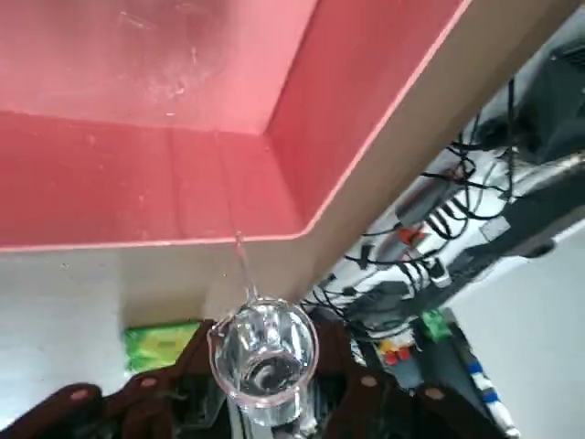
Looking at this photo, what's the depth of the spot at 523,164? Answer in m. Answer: The depth is 0.464 metres.
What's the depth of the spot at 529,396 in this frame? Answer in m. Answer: About 1.375 metres from the camera.
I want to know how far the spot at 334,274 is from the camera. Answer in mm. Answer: 655 millimetres, roughly.
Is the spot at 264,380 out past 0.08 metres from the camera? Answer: yes
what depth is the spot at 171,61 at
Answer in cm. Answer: Approximately 23.0 centimetres.
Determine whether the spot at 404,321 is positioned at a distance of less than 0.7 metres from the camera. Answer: no
